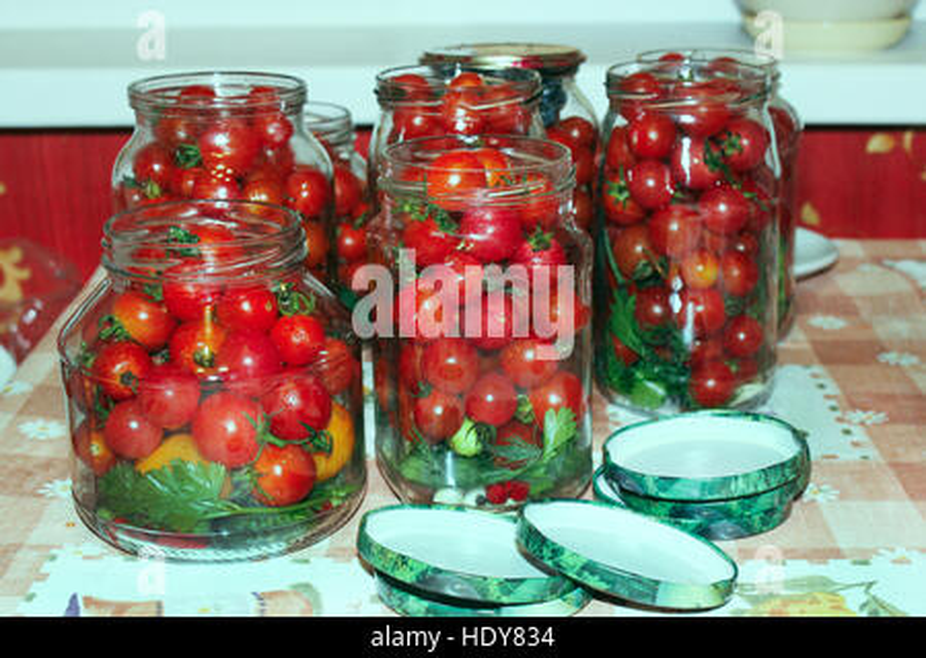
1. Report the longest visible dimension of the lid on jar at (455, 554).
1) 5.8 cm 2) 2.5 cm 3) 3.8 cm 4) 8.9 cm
4
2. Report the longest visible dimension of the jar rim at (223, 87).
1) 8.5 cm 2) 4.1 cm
1
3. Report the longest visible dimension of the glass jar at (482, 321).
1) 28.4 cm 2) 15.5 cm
2
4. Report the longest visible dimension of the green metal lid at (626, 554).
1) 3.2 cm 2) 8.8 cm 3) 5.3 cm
2
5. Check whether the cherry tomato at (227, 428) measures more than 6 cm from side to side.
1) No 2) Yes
1
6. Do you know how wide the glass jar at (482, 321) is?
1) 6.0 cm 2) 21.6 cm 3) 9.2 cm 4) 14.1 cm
3
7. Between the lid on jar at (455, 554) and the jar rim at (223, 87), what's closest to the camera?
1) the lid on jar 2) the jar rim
1
